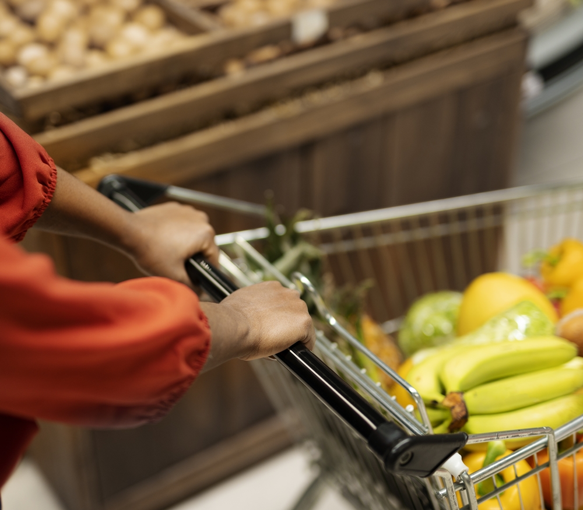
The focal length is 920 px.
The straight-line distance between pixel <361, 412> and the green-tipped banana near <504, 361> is 27 cm.
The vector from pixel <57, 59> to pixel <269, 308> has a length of 72 cm.
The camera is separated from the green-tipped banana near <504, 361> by 96 cm.
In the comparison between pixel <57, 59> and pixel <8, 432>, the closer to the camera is pixel <8, 432>.
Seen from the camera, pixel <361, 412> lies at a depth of 74 cm.
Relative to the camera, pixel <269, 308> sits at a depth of 80 cm.
